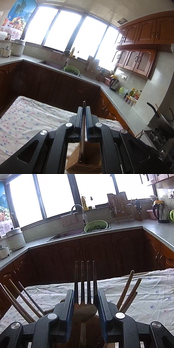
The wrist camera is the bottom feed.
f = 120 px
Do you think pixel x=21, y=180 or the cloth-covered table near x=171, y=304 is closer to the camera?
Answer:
cloth-covered table near x=171, y=304
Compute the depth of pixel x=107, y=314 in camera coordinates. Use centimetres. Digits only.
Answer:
7.7
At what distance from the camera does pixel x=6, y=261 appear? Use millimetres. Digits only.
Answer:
1157
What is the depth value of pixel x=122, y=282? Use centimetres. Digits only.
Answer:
48.8
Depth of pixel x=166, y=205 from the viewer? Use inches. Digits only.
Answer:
41.9
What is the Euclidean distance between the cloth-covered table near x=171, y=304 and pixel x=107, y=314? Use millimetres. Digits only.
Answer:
363
